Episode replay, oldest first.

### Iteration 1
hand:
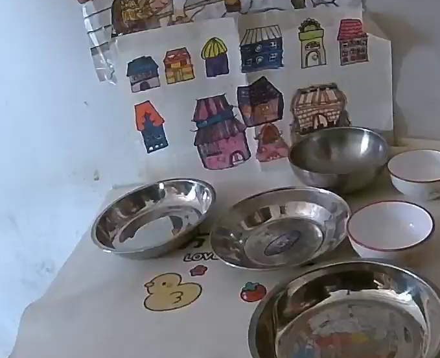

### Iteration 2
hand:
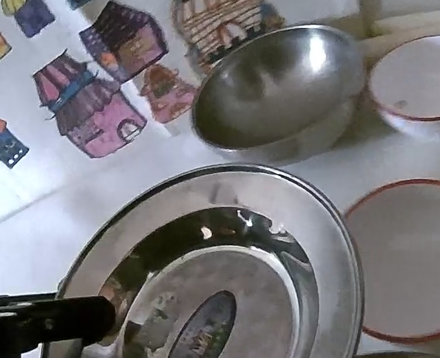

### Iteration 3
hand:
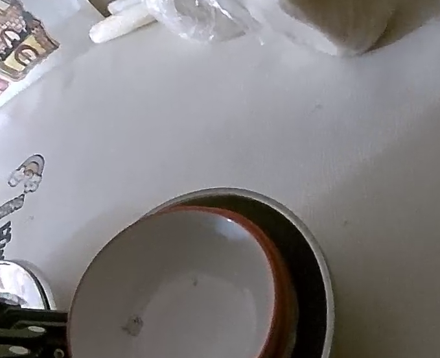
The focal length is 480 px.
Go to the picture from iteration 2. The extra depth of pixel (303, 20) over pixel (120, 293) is fifteen centimetres.
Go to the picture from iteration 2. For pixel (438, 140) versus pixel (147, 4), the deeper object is pixel (147, 4).
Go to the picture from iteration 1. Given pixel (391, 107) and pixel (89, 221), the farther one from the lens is pixel (89, 221).
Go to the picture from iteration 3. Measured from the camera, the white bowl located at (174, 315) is eighteen centimetres away.
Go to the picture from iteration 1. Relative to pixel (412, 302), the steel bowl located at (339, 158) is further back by twenty-four centimetres.
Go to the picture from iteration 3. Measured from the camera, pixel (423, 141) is twenty-three centimetres away.
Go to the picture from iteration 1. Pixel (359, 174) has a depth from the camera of fifty-five centimetres.
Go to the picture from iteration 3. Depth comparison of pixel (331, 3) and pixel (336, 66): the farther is pixel (336, 66).
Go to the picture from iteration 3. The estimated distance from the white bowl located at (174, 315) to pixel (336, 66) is nineteen centimetres.
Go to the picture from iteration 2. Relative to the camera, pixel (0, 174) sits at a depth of forty-seven centimetres.
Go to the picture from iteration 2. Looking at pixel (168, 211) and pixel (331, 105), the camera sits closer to pixel (168, 211).
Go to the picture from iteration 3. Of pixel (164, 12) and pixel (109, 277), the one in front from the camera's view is pixel (109, 277).
